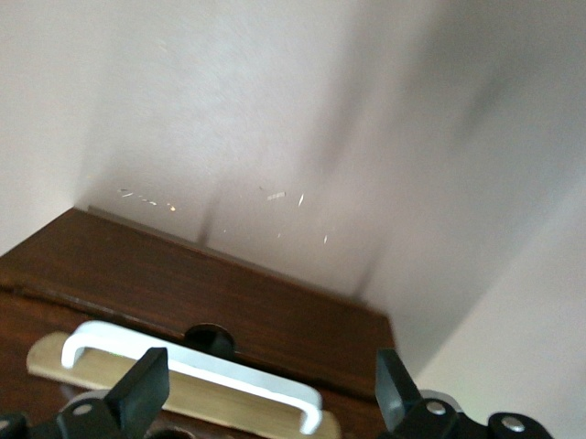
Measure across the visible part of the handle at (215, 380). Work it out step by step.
True span ≈ 16.3 cm
Endpoints: (67, 339), (321, 410)
Apparent span = sqrt((321 - 67)^2 + (410 - 339)^2) = 264 px
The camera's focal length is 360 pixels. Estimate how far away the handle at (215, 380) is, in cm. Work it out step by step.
Distance = focal length * true span / apparent span = 360 * 16.3 / 264 = 22.2 cm
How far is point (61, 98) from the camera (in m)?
0.295
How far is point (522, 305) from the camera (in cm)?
37.0
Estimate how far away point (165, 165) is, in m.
0.318
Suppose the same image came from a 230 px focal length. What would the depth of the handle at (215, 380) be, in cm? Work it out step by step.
Distance = focal length * true span / apparent span = 230 * 16.3 / 264 = 14.2 cm
